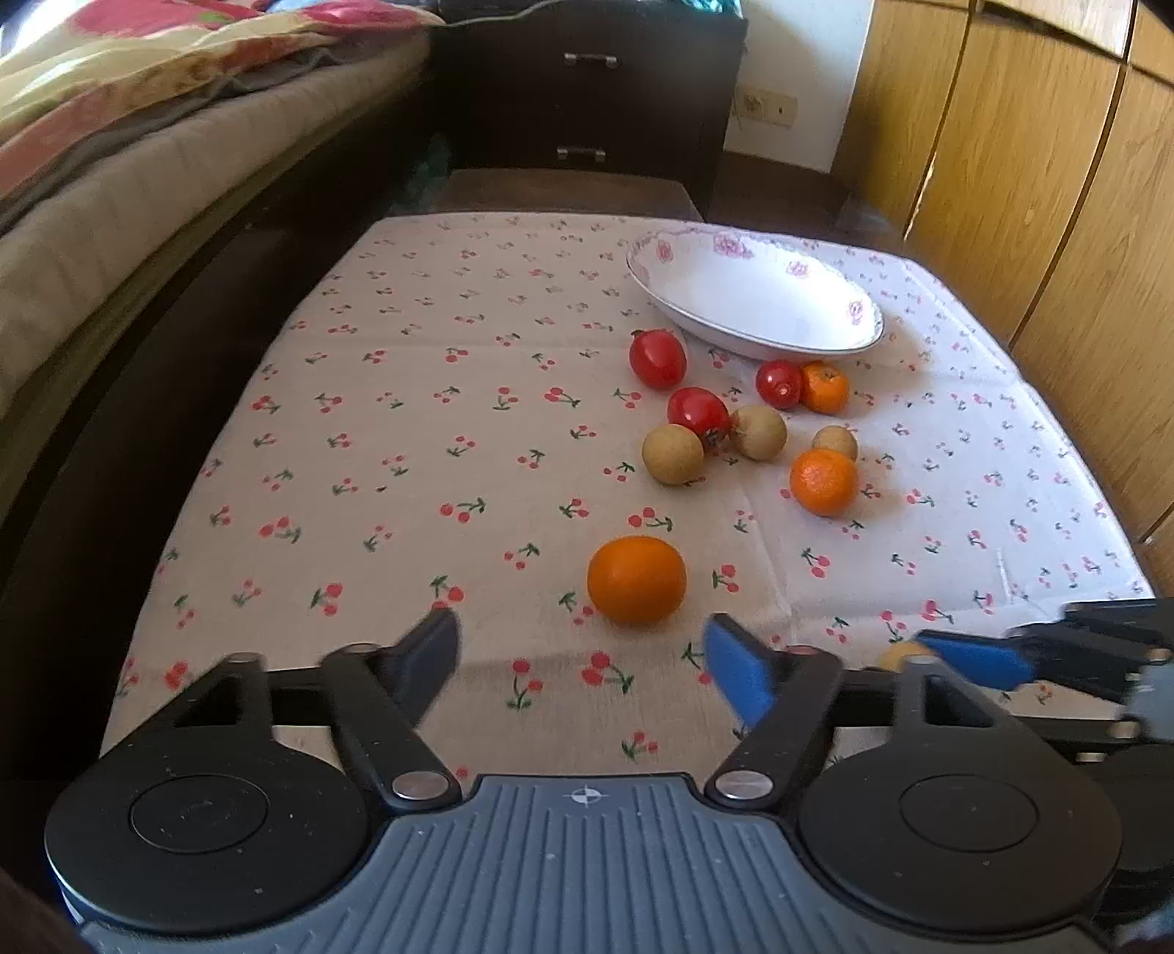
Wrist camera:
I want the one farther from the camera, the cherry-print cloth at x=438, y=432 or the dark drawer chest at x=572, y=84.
The dark drawer chest.
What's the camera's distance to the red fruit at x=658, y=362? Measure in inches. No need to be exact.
11 in.
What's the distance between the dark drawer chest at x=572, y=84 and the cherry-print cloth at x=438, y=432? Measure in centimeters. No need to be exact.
90 cm.
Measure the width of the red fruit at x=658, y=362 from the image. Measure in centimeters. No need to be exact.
3 cm.
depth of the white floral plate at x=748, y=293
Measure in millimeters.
385 mm.
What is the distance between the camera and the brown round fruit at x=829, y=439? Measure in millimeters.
261 mm.
